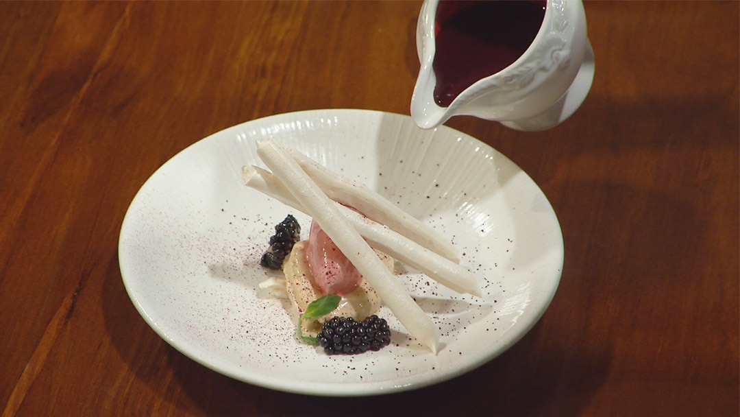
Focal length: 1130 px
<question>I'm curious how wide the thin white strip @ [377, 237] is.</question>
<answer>0.011 m</answer>
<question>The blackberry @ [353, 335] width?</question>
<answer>0.017 m</answer>
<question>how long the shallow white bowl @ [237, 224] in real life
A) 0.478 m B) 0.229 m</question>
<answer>B</answer>
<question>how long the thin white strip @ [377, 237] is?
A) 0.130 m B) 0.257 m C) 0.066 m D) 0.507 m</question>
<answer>A</answer>
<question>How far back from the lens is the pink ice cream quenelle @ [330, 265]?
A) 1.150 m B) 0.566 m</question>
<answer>B</answer>
